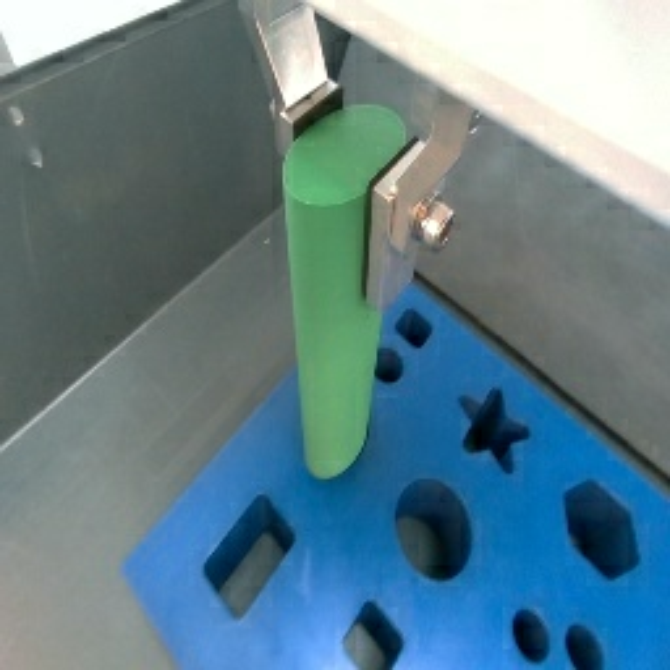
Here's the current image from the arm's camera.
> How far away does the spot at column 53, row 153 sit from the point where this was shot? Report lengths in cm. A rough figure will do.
About 26 cm.
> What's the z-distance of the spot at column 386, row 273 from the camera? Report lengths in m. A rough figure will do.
0.13 m or so.
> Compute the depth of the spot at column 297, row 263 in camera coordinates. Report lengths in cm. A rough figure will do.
Estimated at 13 cm.
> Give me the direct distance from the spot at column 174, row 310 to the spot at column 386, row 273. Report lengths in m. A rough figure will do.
That's roughly 0.27 m.
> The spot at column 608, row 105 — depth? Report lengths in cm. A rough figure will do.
I'd say 7 cm.
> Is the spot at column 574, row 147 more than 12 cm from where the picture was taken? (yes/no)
No
